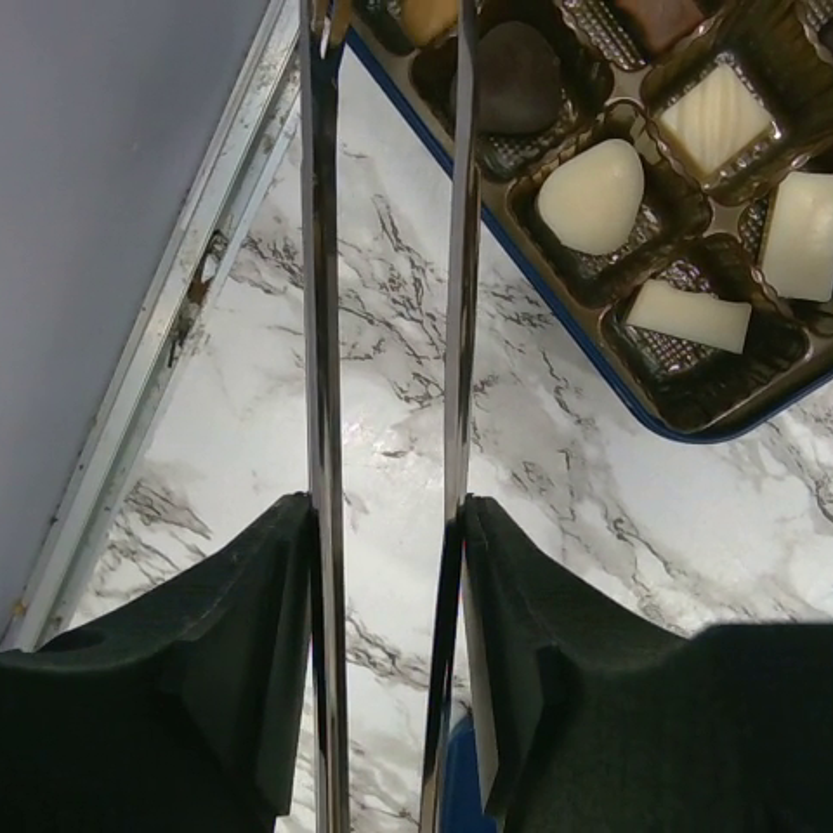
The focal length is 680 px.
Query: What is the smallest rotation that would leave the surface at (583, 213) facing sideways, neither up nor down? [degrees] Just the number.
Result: 77
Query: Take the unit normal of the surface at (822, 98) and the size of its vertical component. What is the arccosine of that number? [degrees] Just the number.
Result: 76
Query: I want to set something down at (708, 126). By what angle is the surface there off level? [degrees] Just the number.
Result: 6
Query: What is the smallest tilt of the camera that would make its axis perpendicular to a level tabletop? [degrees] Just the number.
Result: 18
